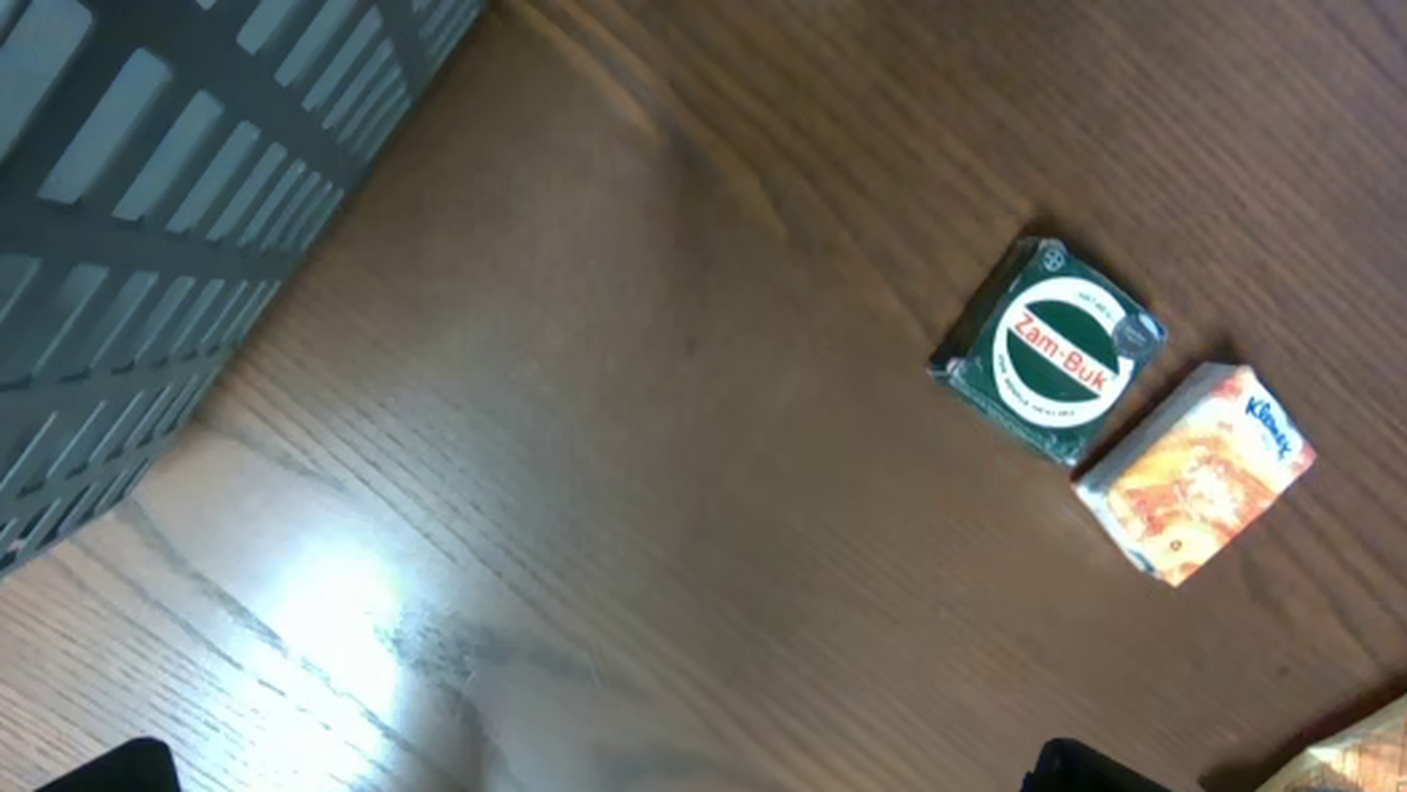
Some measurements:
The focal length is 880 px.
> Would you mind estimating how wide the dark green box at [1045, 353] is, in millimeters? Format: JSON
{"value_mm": 65}
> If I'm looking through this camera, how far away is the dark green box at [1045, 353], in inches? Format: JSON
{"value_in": 12.9}
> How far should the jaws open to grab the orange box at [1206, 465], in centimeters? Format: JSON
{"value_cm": 7.5}
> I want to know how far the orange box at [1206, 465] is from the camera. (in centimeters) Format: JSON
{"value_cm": 32.9}
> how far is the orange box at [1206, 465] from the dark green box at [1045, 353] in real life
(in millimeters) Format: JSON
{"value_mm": 76}
